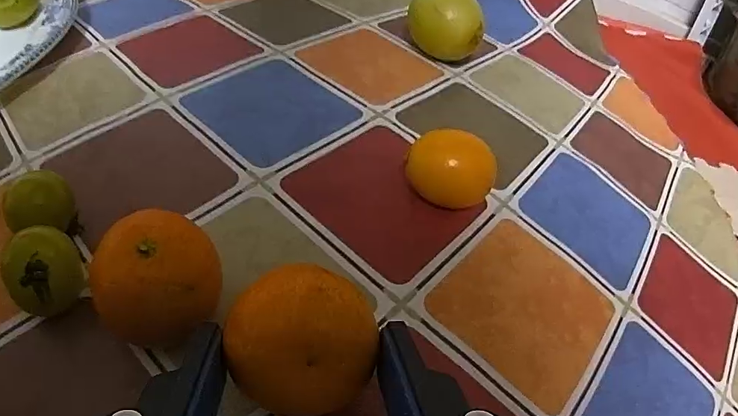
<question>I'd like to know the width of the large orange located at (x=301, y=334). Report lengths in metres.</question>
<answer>approx. 0.038 meters</answer>
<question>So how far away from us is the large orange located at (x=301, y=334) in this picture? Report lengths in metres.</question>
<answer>approx. 0.102 meters</answer>
